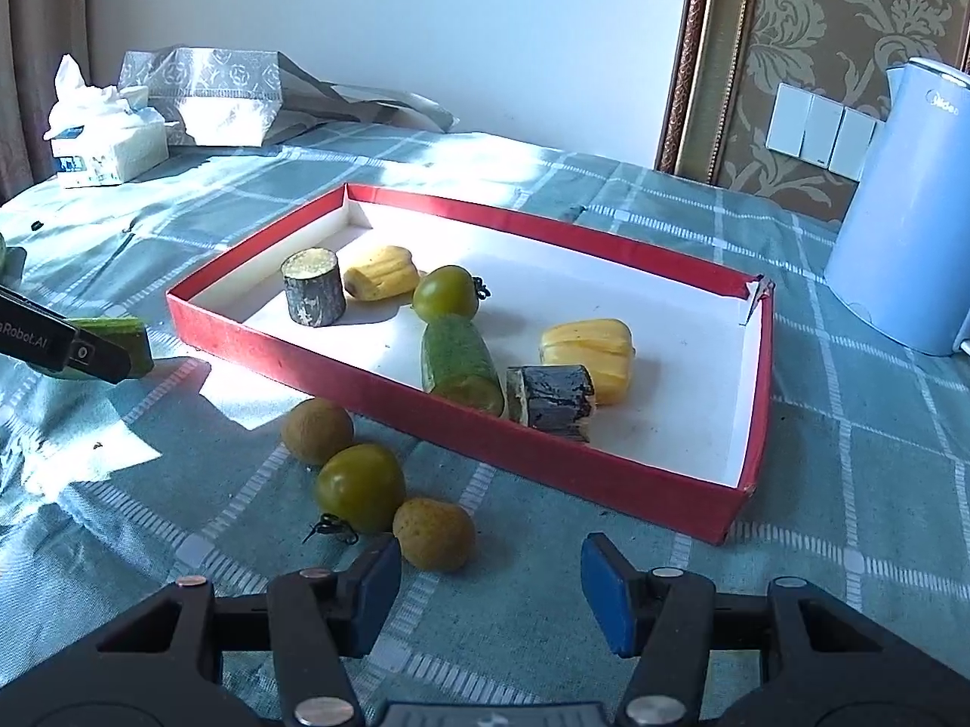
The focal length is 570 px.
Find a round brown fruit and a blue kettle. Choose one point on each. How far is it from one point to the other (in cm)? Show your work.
Round brown fruit: pixel (434, 532), depth ≈ 19.4 cm
Blue kettle: pixel (941, 209), depth ≈ 31.1 cm
Difference in the image plane ≈ 41.7 cm
Depth difference = 31.1 - 19.4 = 11.7 cm
Total distance = √(difference in the image plane² + depth difference²) = √(41.7² + 11.7²) = 43.3 cm
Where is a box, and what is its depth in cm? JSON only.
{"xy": [465, 436], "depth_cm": 24.0}
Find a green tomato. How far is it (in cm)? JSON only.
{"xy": [361, 487], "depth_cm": 20.2}
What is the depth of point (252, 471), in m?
0.236
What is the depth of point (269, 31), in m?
0.738
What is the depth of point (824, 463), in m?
0.264
